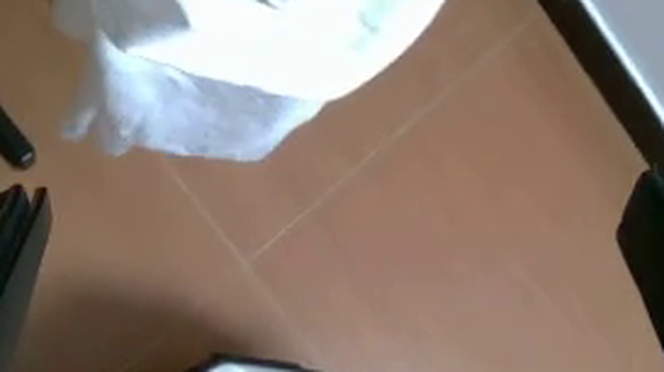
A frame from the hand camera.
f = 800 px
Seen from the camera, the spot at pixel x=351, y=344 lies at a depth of 1.38 metres.
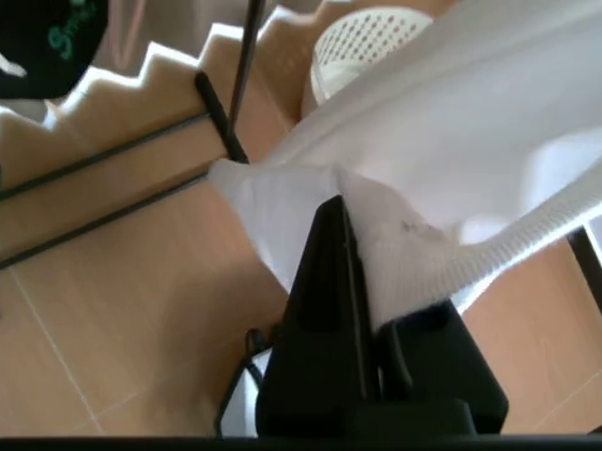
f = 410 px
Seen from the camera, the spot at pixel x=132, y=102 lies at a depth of 1.20 metres.
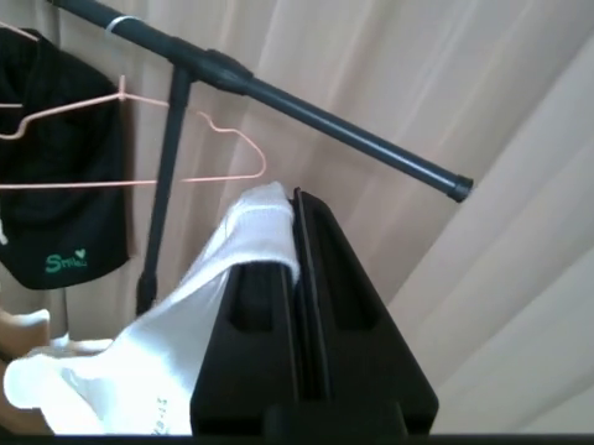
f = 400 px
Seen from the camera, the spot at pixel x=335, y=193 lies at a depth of 0.75 metres.
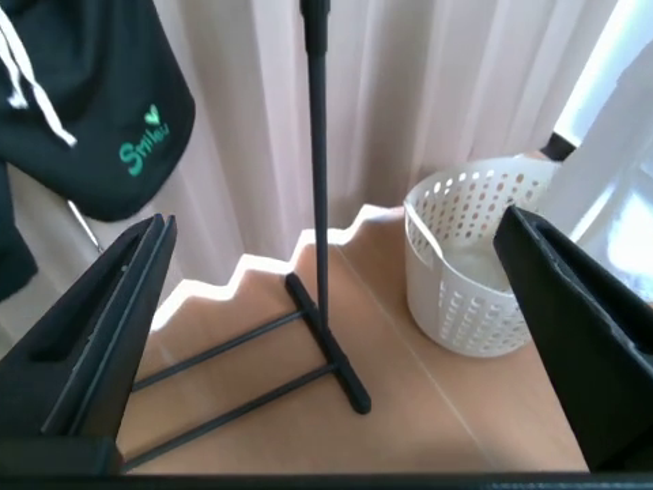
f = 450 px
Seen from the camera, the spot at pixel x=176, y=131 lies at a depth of 0.64 metres.
